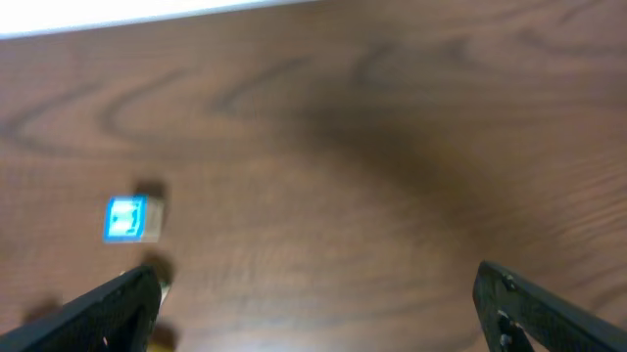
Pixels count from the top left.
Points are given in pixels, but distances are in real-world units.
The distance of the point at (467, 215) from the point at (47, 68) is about 41.6 centimetres.
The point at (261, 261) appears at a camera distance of 26.4 centimetres.
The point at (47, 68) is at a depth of 30.7 centimetres.
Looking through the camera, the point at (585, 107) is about 28.9 centimetres away.
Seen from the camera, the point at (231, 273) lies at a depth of 26.3 centimetres.
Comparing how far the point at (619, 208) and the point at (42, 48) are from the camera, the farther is the point at (42, 48).
